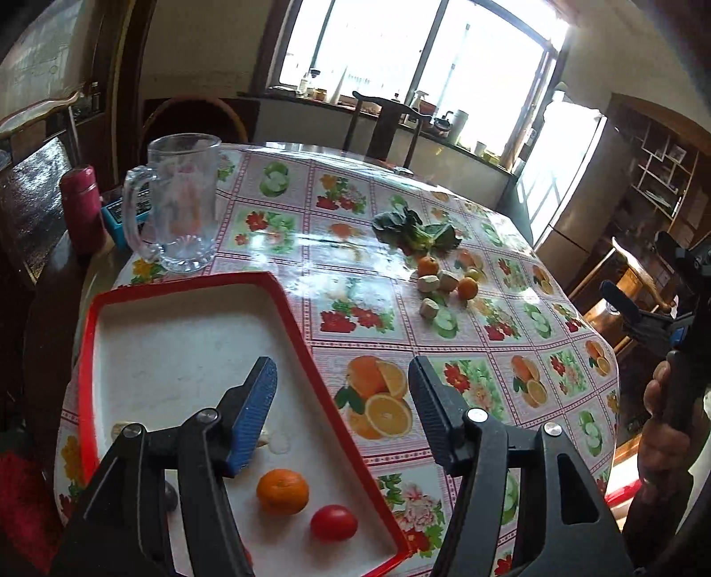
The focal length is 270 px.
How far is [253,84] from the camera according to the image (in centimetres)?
118.3

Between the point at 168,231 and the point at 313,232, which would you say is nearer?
the point at 168,231

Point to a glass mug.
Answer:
(180, 200)

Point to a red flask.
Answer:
(82, 209)

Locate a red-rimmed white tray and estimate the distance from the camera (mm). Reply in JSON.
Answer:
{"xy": [200, 348], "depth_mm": 228}

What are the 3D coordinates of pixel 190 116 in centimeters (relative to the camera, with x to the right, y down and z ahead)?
(-91.2, -106.2, 121.8)

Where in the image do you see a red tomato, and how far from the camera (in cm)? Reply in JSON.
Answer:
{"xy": [333, 523], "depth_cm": 13.4}

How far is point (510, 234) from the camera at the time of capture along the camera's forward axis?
2.053ft

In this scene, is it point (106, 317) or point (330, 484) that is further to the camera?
point (106, 317)

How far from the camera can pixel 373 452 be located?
20.5cm

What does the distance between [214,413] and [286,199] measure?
16.14 inches

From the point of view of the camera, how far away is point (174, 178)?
212mm

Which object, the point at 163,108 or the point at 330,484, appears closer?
the point at 330,484

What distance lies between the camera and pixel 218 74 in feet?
3.599

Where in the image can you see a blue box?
(118, 218)

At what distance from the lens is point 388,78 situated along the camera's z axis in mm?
1280

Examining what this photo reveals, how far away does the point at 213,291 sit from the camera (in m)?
0.265

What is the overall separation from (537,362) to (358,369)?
0.309m

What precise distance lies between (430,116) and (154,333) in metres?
1.715

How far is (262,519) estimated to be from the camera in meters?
0.141

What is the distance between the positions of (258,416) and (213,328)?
0.621 ft

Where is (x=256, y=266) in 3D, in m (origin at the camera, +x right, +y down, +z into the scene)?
(-0.108, -0.032, 0.333)
